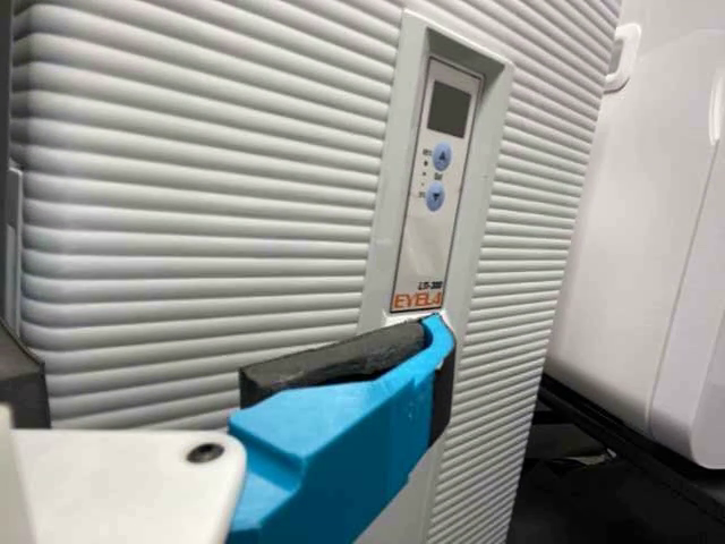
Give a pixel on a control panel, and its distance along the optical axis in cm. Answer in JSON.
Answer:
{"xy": [440, 187], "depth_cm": 24.4}

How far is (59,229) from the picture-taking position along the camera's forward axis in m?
0.15

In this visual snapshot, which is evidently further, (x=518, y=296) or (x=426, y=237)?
(x=518, y=296)

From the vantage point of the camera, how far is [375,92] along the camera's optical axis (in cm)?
20.5

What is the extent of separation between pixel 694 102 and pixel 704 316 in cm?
13.1

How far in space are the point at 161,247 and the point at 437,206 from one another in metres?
0.13

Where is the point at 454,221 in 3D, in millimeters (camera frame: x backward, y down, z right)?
(-257, -23, 48)

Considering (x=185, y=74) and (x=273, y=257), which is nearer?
(x=185, y=74)

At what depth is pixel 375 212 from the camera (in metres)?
0.22

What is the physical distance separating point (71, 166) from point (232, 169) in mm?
48

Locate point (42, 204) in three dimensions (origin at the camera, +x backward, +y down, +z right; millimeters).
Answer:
(-146, -18, -90)

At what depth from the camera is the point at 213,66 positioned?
0.16 meters

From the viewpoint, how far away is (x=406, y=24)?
0.676 feet

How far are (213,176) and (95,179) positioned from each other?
3.6 cm

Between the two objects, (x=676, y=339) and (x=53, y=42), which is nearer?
(x=53, y=42)

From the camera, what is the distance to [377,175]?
0.22 meters

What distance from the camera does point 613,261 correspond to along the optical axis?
360mm

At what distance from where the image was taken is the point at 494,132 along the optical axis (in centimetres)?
25.7
